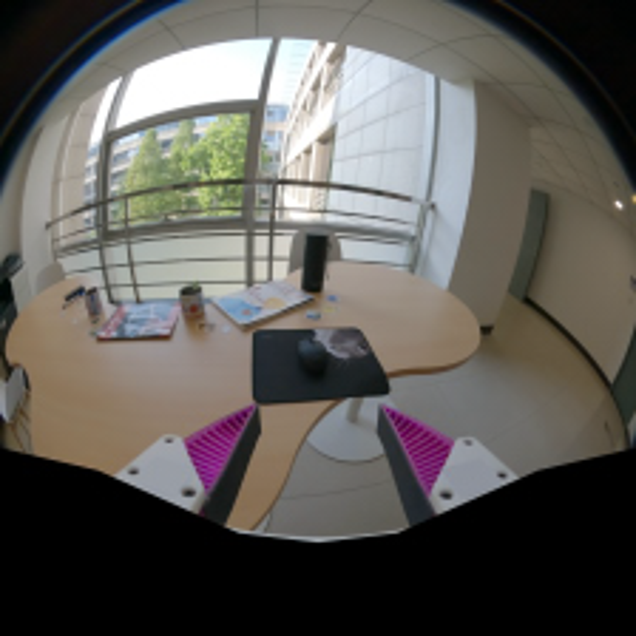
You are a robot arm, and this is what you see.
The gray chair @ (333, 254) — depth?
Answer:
164 cm.
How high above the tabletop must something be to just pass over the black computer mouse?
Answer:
4 cm.
